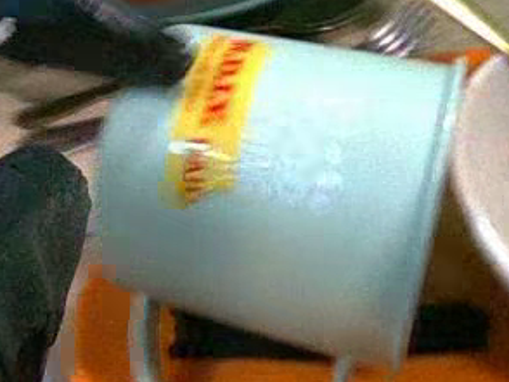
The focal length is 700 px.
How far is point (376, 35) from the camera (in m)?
0.30
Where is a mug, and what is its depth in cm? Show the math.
Pixel: (270, 185)
Endpoints: (101, 236), (419, 282)
Apparent size = √((419 - 101)² + (282 - 236)²) = 321 px
Real size ≈ 7.2 cm
Distance from the camera = focal length × real size / apparent size = 700 × 7.2 / 321 = 15.7 cm
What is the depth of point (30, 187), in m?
0.09
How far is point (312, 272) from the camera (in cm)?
15.0
